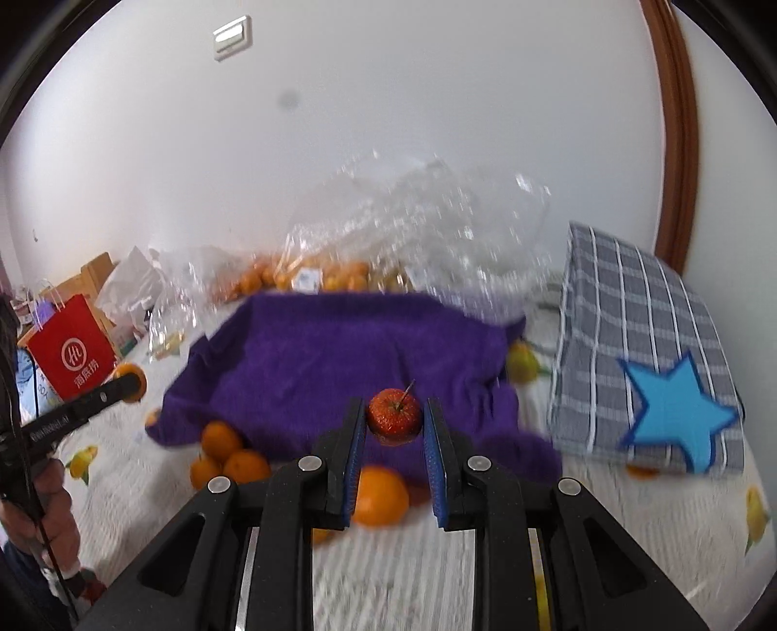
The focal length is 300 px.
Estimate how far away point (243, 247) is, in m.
0.566
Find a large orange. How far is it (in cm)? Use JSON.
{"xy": [381, 496], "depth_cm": 16.3}
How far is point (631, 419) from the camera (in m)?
0.187
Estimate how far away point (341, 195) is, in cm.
43.0
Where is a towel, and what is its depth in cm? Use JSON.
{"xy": [281, 369], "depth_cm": 31.1}
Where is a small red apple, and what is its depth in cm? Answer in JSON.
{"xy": [392, 410], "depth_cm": 11.7}
